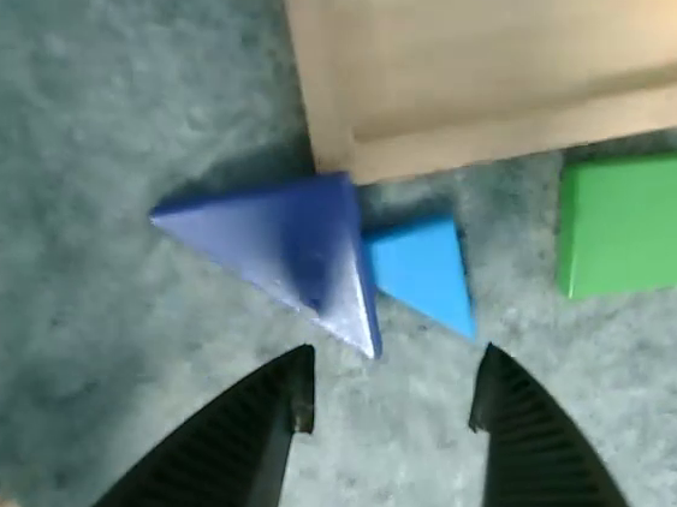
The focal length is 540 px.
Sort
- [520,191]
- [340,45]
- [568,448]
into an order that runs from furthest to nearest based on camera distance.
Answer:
[520,191] → [340,45] → [568,448]

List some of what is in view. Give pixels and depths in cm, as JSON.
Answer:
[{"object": "light blue triangle", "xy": [422, 274], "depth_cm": 14.1}, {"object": "dark blue triangle", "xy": [284, 255], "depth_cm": 13.3}]

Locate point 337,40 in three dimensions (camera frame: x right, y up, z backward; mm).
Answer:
(0, 49, -125)

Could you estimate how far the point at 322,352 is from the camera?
15.5 cm

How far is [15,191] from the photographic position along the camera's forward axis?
0.133 m

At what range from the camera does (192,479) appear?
0.085 metres

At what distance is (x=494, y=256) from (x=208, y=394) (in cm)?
9.0

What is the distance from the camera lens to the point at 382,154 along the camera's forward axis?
0.425ft

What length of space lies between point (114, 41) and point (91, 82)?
0.011m

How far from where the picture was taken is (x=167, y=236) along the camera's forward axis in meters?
0.140

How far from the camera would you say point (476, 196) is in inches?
5.71

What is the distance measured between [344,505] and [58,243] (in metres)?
0.115

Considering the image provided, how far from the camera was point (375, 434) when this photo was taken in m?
0.165

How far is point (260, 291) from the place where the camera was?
0.147 meters

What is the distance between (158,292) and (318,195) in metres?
0.052

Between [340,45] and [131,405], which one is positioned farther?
[131,405]

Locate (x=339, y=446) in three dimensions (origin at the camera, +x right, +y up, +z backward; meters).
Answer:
(0.000, -0.059, -0.165)

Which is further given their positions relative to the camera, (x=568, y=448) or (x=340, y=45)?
(x=340, y=45)
